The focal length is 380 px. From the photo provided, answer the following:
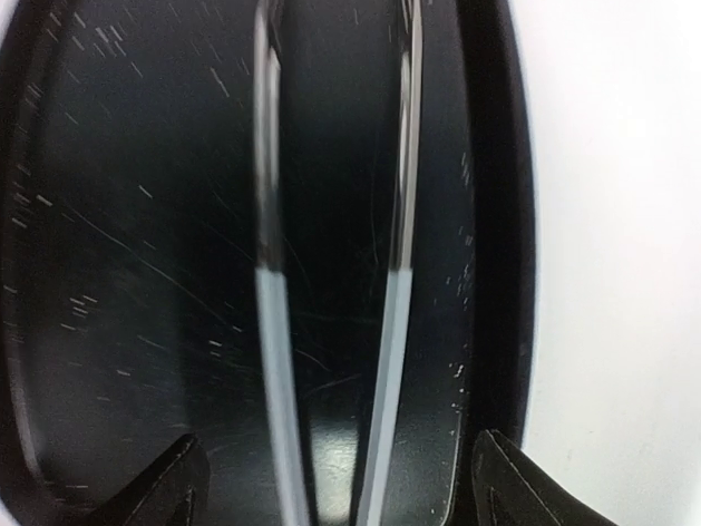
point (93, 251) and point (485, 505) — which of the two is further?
point (93, 251)

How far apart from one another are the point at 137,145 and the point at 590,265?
0.645ft

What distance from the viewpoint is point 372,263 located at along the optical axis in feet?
0.453

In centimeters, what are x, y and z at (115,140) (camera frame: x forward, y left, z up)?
(13.8, 10.1, 5.3)

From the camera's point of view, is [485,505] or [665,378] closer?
[485,505]

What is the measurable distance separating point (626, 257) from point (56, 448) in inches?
11.17

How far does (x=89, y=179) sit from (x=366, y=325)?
0.132 metres

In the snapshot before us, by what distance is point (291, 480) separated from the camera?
0.446 feet

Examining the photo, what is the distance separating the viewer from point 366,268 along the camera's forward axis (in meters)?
0.138

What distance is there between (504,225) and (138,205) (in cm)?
13.9

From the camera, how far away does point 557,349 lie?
140 mm

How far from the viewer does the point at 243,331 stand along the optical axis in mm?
137

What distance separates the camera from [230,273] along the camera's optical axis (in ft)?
0.450

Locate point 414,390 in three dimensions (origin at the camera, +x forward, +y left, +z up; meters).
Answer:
(0.138, -0.024, -0.048)

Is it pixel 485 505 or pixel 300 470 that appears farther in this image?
pixel 300 470

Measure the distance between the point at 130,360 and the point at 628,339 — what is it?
0.216 metres

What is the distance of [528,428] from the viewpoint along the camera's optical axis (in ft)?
0.457

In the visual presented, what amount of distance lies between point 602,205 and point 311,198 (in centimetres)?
12.4

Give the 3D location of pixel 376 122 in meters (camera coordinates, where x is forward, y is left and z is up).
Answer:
(0.139, -0.010, 0.054)

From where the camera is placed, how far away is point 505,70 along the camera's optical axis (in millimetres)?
120

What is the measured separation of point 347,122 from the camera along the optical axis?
13.9cm
